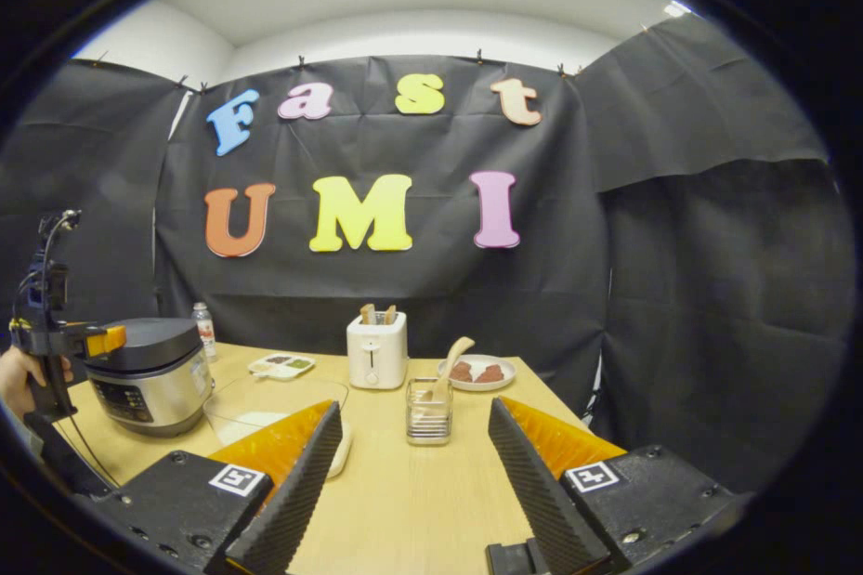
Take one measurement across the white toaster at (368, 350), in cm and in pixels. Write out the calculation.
Actual size ~ 12.8 cm
Opposite edges: (348, 351), (406, 349)
Size in the image = sqrt((406 - 348)**2 + (351 - 349)**2) = 58 px
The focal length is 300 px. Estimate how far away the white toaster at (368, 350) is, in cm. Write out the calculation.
Distance = focal length * actual size / size in the image = 300 * 12.8 / 58 = 66.2 cm
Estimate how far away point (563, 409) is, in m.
0.467
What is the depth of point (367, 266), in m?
0.970
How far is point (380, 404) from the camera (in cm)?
55.9
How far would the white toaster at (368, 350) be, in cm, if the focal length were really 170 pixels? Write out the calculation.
Distance = focal length * actual size / size in the image = 170 * 12.8 / 58 = 37.5 cm
